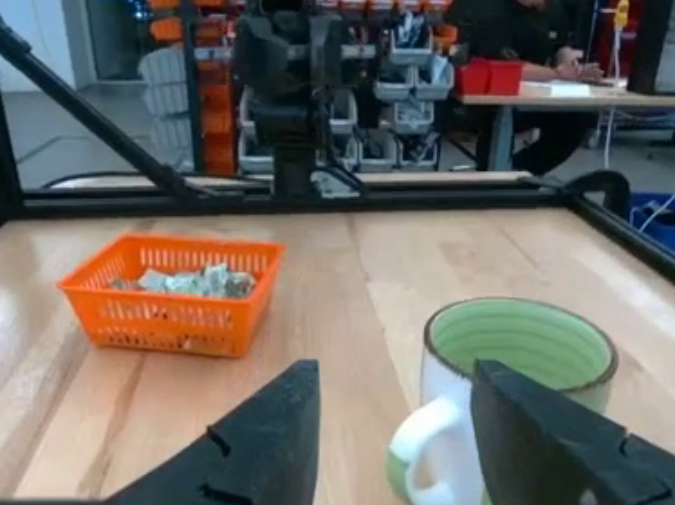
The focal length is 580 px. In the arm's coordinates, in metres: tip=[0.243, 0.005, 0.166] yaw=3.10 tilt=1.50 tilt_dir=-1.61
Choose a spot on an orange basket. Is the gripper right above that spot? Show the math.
Orange basket: pixel (130, 318)
Where the gripper would land: below the picture
Gap right in the picture ≈ -0.166 m
Gap up in the picture ≈ 0.291 m
Picture right, in the arm's axes = (cos(yaw), sin(yaw)) = (cos(3.10), sin(3.10)) = (-0.999, 0.042)
Picture up, in the arm's axes = (-sin(yaw), cos(yaw)) = (-0.042, -0.999)
Move = gap right × picture right + gap up × picture up = -0.166 × (-0.999, 0.042) + 0.291 × (-0.042, -0.999) = (0.154, -0.298) m
Goal = tip + move = (0.243, 0.005) + (0.154, -0.298) = (0.397, -0.293) m
Distance to move = √(0.154² + (-0.298)²) = 0.335 m
Lined up (within 0.02 m)? 0.335 ≥ 0.02, so no
